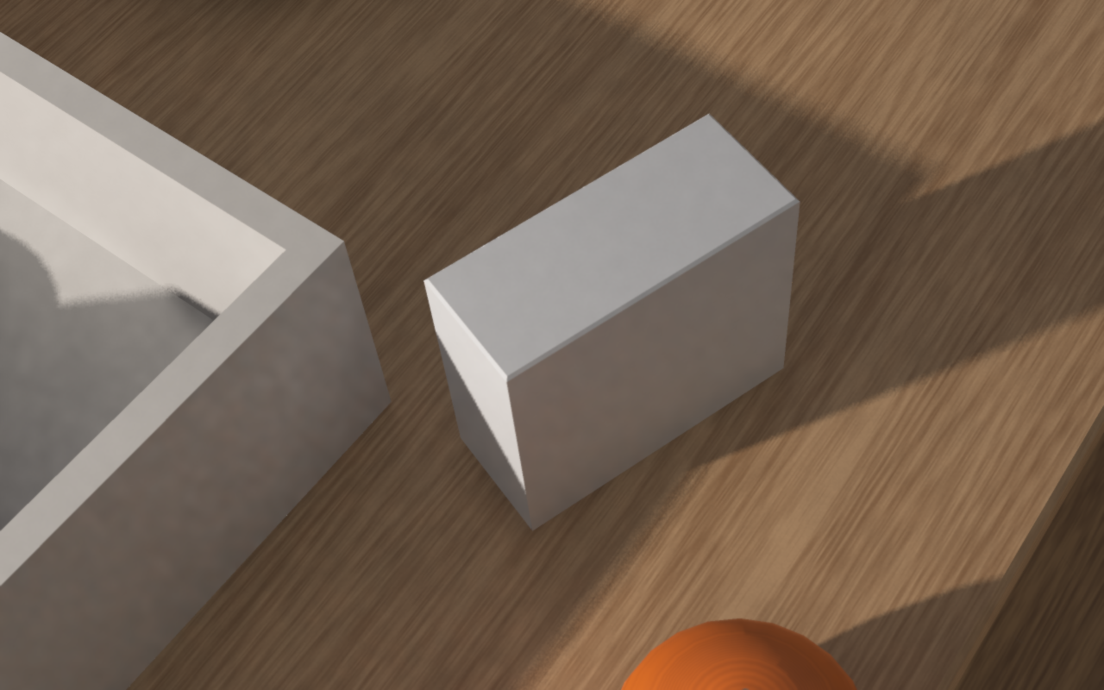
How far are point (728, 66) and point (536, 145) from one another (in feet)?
0.223

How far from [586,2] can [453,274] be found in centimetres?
18.5

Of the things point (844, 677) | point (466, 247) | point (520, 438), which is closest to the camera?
point (844, 677)

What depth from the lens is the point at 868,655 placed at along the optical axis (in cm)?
39.6

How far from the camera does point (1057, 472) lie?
420 mm

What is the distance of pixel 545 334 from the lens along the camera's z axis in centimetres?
36.3

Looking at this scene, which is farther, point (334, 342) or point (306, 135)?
point (306, 135)

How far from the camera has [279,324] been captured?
378 mm

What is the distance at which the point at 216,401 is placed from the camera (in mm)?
372

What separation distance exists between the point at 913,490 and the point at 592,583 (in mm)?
89

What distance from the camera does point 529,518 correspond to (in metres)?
0.416

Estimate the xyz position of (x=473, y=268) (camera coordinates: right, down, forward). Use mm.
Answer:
(-18, -18, 375)

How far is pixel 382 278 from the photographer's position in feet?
1.543

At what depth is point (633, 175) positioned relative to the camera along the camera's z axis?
0.387 m

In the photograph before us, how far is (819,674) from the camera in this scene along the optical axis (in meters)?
0.341

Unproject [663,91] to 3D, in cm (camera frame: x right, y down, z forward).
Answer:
(3.5, -8.0, 50.3)

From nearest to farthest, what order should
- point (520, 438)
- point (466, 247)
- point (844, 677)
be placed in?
point (844, 677), point (520, 438), point (466, 247)

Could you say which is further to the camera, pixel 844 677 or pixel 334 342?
pixel 334 342

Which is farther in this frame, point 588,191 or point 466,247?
point 466,247

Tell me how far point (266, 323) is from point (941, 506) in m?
0.182

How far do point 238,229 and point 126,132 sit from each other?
43 millimetres

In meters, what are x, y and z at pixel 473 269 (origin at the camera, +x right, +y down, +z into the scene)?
(-0.018, -0.018, 0.375)
